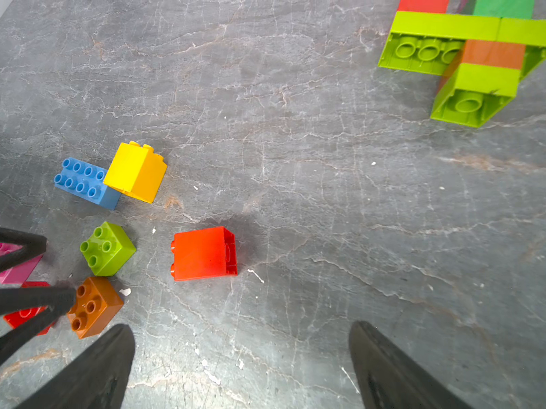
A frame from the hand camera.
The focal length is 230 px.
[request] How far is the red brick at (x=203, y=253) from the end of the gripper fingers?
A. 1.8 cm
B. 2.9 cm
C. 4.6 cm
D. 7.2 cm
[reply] D.
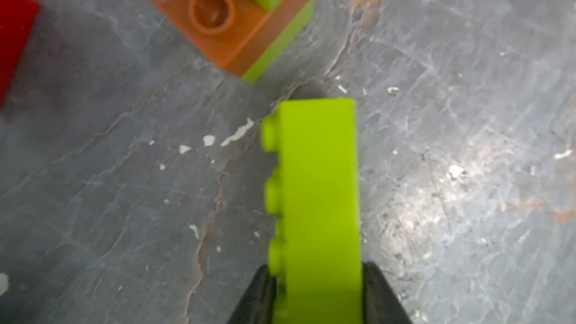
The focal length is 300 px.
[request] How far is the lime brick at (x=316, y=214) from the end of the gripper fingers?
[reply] 3.0 cm.
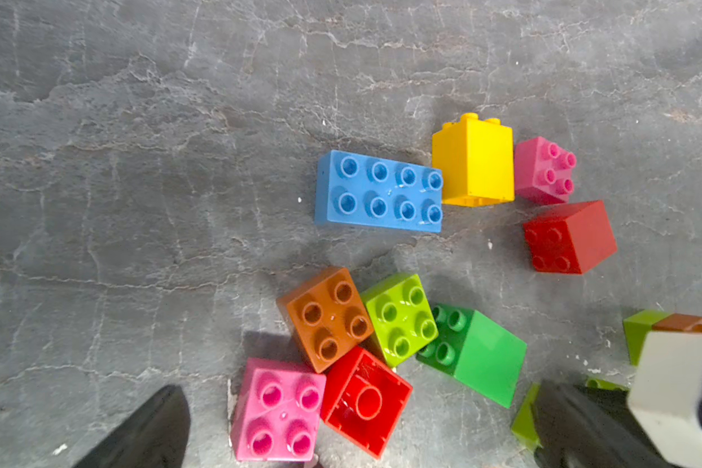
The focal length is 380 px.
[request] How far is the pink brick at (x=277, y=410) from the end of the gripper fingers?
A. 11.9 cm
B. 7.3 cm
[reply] B.
